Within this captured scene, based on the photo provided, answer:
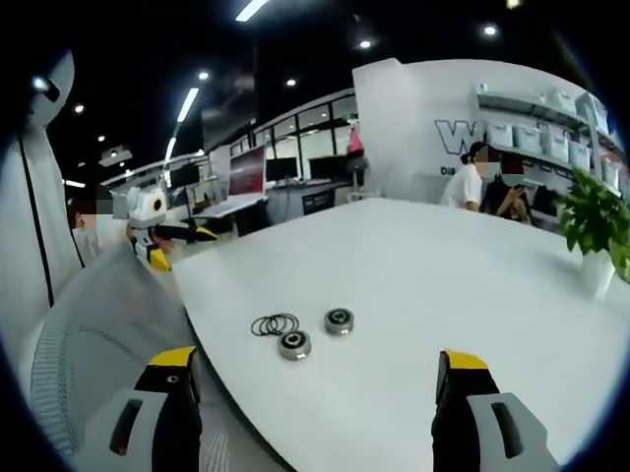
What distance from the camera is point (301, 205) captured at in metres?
2.315

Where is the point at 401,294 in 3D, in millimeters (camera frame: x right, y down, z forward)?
(147, 80, 340)

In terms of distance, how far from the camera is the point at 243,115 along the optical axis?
2.054 feet

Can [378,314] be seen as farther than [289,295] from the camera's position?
No

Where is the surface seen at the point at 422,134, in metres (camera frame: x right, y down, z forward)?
(1.244, -1.366, 1.961)

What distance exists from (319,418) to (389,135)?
265.8cm

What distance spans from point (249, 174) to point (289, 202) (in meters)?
1.536

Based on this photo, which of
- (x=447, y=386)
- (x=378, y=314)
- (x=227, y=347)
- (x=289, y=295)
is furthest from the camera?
(x=289, y=295)

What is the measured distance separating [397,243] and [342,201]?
2.090 m

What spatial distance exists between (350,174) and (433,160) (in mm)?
1102

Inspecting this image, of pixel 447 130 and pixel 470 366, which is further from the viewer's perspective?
pixel 447 130

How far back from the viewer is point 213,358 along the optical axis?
0.234 meters

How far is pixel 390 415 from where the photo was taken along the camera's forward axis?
14.9 cm

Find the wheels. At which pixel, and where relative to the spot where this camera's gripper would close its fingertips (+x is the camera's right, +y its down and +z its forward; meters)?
(338, 320), offset (0.024, 0.036, 0.150)

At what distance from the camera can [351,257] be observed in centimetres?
50.0

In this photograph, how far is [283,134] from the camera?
4.023 metres

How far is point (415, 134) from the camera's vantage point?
1.991m

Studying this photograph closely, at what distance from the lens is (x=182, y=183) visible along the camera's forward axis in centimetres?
281.4
